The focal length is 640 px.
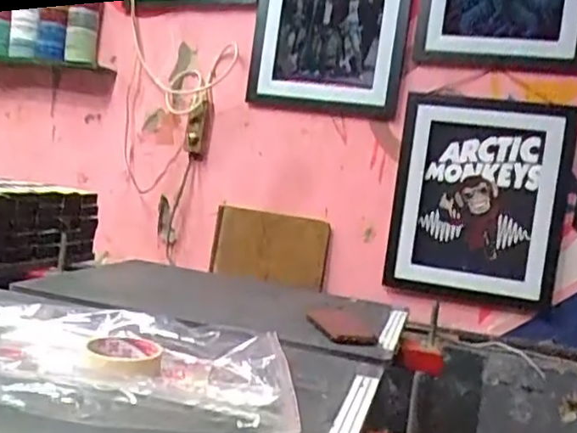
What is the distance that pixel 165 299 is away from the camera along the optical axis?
1.28 metres

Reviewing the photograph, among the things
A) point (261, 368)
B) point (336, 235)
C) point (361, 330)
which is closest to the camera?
point (261, 368)

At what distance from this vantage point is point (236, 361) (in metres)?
0.78

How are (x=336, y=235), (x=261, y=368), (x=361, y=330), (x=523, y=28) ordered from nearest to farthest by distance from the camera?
1. (x=261, y=368)
2. (x=361, y=330)
3. (x=523, y=28)
4. (x=336, y=235)

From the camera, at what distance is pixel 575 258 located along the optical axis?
5.417 feet

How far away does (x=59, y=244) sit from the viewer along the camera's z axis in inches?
57.53

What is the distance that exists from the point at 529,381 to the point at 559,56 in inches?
32.53

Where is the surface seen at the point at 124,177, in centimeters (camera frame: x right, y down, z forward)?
(-54.0, -13.0, 209.7)

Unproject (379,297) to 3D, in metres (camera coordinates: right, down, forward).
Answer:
(0.251, 0.223, 1.763)

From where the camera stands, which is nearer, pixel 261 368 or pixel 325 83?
pixel 261 368

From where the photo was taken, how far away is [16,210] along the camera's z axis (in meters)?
1.31

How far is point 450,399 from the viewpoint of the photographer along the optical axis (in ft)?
5.35

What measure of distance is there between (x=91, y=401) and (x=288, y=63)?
136.8 cm

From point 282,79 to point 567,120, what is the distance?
76.7cm

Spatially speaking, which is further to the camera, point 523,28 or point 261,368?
point 523,28

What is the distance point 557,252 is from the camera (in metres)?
1.67

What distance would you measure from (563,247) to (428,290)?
365 millimetres

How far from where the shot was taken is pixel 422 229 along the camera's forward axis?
1745 millimetres

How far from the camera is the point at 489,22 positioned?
5.390 ft

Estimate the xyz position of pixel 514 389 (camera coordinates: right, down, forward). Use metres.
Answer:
(0.566, 0.433, 1.604)

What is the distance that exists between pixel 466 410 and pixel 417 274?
0.37m

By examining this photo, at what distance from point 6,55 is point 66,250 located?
982 mm

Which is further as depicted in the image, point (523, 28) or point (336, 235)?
point (336, 235)
